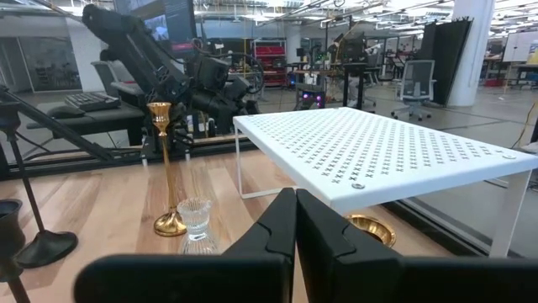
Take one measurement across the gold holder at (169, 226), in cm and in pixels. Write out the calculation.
Physical span ≈ 19.4 cm
Edge pixels: (163, 102), (170, 235)
Span in the image = √((170 − 163)² + (235 − 102)²) = 133 px
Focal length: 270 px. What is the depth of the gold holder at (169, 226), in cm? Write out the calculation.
Depth = focal length × physical span / span in the image = 270 × 19.4 / 133 = 39.4 cm
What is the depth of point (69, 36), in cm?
359.6
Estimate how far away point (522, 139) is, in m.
2.822
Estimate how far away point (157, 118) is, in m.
0.371
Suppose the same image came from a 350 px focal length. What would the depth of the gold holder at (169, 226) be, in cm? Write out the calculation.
Depth = focal length × physical span / span in the image = 350 × 19.4 / 133 = 51.1 cm
